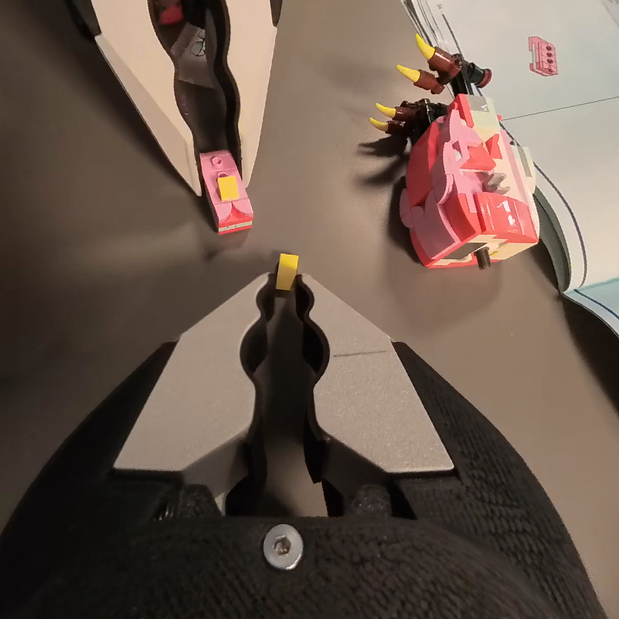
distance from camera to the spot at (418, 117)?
17.0 cm.
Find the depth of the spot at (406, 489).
6.3 cm.
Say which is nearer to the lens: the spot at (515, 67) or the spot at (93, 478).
The spot at (93, 478).
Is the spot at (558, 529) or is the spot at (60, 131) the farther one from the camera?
The spot at (60, 131).
